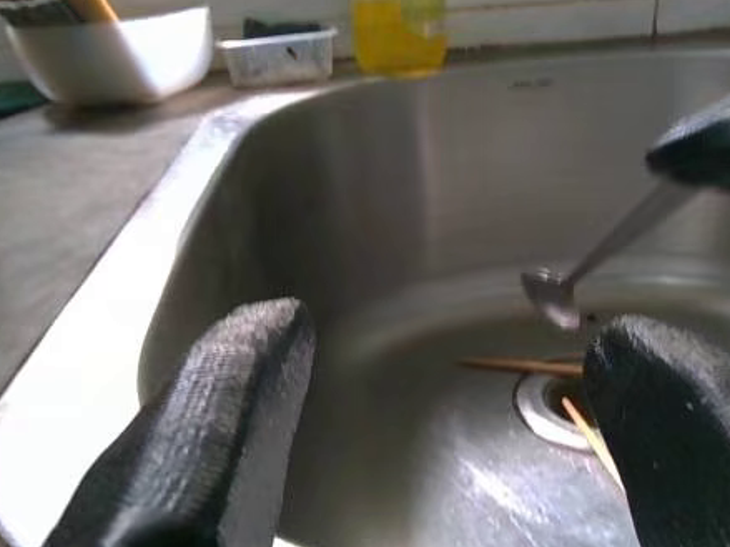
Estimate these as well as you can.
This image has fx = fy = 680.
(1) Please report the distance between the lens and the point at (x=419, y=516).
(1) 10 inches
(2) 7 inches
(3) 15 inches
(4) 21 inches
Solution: (3) 15 inches
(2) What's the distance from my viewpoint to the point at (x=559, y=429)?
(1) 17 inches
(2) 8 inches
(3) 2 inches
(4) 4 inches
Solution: (1) 17 inches
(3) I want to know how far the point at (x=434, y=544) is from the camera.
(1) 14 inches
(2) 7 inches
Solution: (1) 14 inches
